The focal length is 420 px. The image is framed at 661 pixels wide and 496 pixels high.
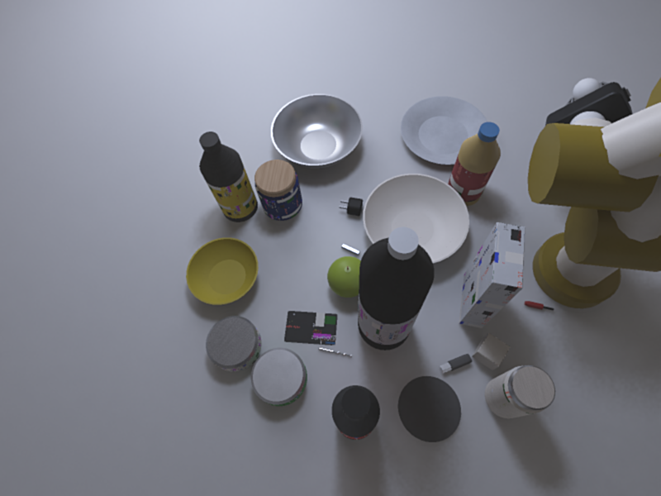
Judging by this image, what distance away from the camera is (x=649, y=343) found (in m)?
0.67

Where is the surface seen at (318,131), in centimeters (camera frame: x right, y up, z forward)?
(-2.5, 24.5, 88.8)

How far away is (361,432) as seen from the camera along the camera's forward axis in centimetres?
49.9

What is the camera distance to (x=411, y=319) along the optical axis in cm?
55.4

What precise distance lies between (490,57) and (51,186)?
996mm

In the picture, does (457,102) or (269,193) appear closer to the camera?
(269,193)

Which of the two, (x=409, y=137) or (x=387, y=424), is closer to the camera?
(x=387, y=424)

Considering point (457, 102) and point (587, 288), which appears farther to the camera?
point (457, 102)

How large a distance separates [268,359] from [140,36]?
2.940 ft

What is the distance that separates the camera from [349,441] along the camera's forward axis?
2.066 feet

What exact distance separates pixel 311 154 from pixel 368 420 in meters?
0.55

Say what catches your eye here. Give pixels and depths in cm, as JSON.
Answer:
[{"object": "bottle", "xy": [392, 288], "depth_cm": 46.4}, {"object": "can", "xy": [278, 377], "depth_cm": 64.2}, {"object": "plug", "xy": [456, 363], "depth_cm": 65.9}]

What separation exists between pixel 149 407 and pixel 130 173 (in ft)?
1.55

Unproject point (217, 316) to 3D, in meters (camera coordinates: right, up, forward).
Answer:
(-0.195, -0.118, 0.726)

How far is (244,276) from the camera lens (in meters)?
0.75

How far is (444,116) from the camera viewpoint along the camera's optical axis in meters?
0.89

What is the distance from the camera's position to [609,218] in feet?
1.80

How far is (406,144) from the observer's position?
0.84 meters
